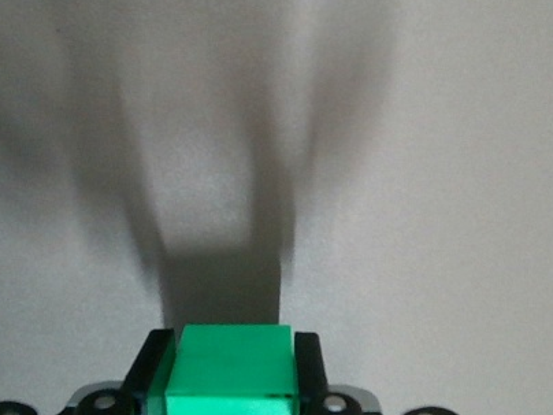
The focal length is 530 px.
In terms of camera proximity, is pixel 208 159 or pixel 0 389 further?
pixel 0 389

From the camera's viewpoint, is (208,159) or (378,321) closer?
(208,159)

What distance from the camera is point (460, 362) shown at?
19.7cm

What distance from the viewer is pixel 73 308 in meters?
0.171

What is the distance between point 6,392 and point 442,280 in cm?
15.6

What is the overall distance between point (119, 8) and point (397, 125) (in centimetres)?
8.1

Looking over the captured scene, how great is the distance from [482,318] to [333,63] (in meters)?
0.107

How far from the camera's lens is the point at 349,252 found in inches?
6.70

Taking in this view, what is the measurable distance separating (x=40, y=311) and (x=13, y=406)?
2.41 inches

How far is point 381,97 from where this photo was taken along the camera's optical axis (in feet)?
0.484

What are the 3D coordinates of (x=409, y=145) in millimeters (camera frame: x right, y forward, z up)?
(39, 155, 18)

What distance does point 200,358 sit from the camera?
0.146 meters

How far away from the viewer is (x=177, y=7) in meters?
0.131

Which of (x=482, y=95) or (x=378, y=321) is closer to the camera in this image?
(x=482, y=95)

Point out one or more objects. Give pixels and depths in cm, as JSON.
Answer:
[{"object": "green cube", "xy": [232, 404], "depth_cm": 13.2}]

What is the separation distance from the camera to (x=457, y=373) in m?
0.199

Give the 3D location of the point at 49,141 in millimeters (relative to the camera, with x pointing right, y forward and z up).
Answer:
(-63, 145, 18)

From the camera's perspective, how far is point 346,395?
0.123 m
